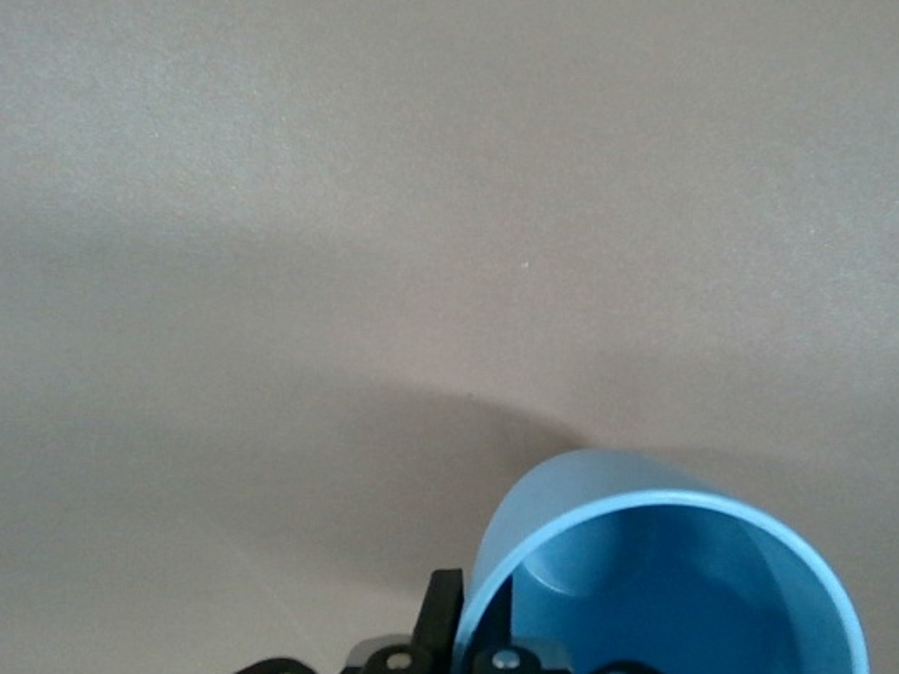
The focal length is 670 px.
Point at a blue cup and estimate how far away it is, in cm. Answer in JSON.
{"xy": [662, 626], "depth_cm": 20.7}
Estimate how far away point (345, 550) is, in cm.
24.6
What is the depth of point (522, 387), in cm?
23.3
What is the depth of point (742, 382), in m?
0.231
